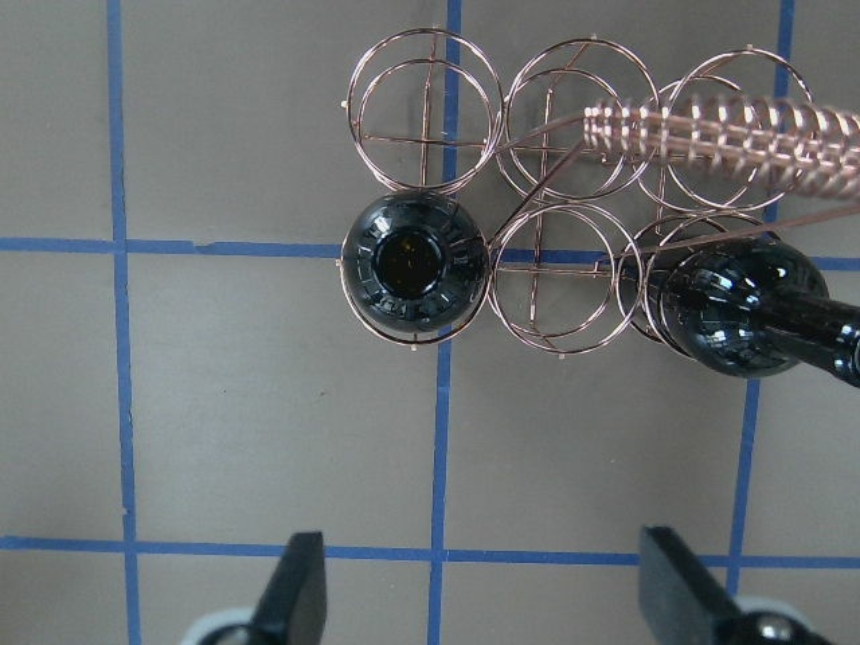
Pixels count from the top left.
| TCP approach distance the bottle at pixel (413, 255) (mm) | 57 |
| lateral gap from the jaws to the bottle at pixel (413, 255) (mm; positive means left) | 19 |
| Tool tip up/down in camera frame to the bottle at pixel (413, 255) | up |
